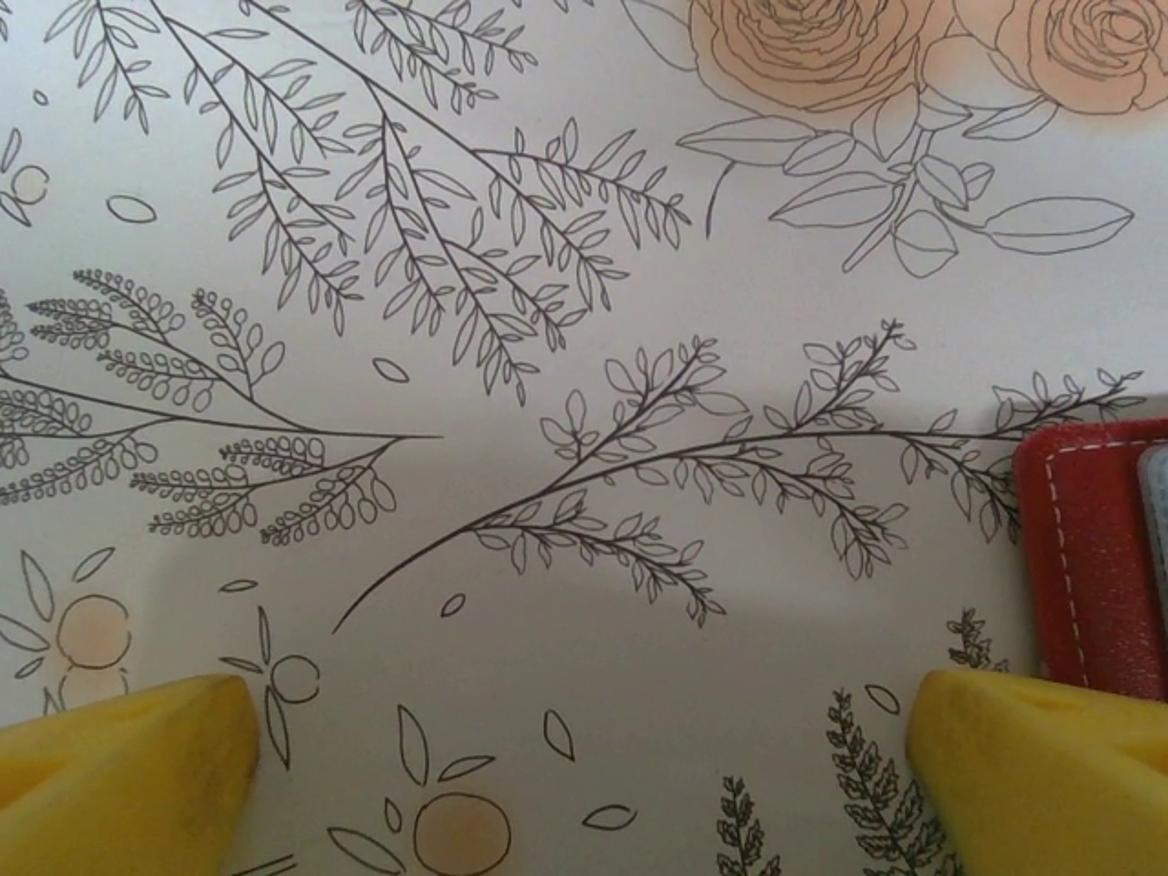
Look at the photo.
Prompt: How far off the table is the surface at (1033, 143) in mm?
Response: approximately 0 mm

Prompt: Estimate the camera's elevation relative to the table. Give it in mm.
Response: approximately 98 mm

